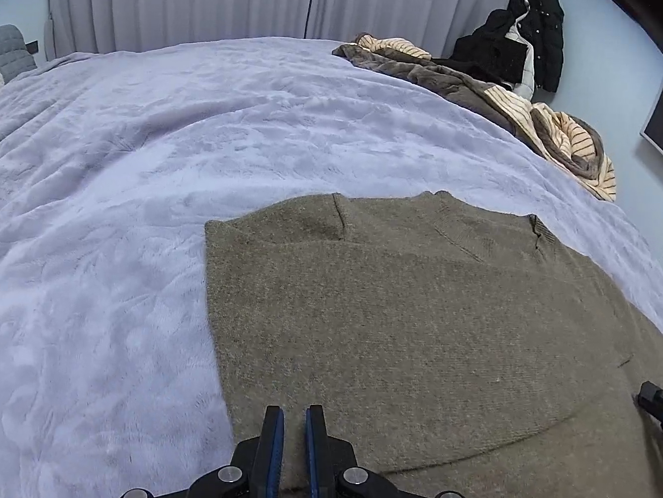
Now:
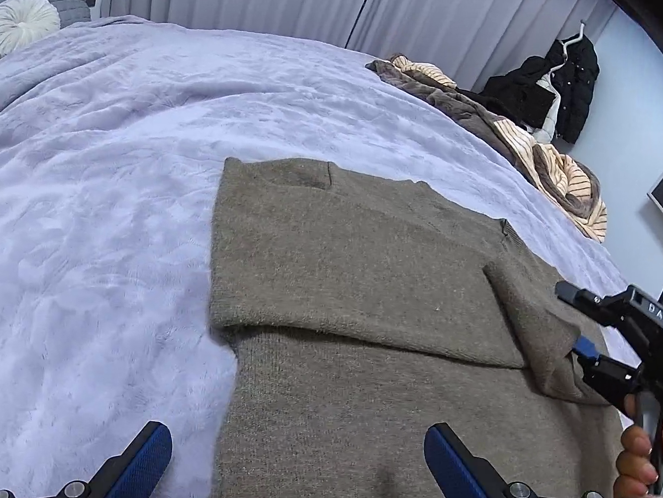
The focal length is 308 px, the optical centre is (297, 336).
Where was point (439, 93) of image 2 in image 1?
[420, 69]
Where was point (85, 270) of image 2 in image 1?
[76, 427]
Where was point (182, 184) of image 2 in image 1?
[159, 270]
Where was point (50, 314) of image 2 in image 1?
[57, 491]
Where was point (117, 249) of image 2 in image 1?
[103, 394]
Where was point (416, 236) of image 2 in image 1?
[457, 276]
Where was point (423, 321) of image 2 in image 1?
[485, 405]
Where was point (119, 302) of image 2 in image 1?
[128, 469]
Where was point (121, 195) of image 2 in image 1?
[90, 302]
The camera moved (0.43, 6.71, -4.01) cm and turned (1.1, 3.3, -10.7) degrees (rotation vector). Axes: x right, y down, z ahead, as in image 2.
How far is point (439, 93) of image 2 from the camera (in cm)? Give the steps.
In image 1: (420, 69)
Lens distortion: too large to triangulate
Depth ≈ 50.9 cm
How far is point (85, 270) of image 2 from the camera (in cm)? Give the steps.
In image 1: (76, 427)
Lens distortion: too large to triangulate
Depth ≈ 15.5 cm
